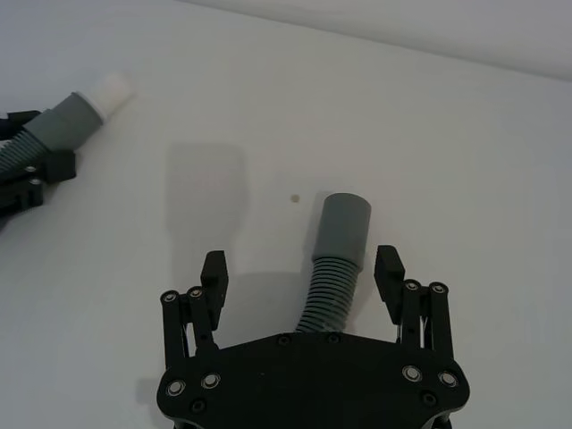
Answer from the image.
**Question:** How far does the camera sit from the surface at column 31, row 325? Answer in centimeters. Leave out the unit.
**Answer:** 18.6

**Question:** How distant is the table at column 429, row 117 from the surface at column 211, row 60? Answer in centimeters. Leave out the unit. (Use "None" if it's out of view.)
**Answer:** 16.6

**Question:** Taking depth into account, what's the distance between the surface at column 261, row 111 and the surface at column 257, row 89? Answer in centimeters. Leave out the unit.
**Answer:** 1.9

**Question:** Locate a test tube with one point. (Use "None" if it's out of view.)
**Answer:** None

